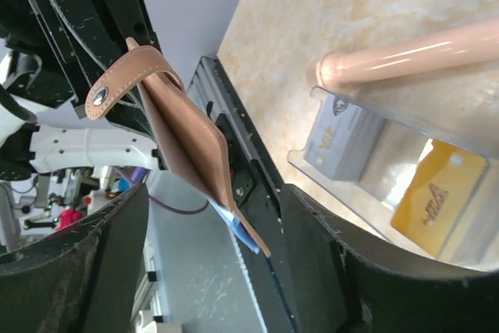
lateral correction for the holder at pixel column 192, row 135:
0.4 inches left
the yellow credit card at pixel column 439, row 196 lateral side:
right
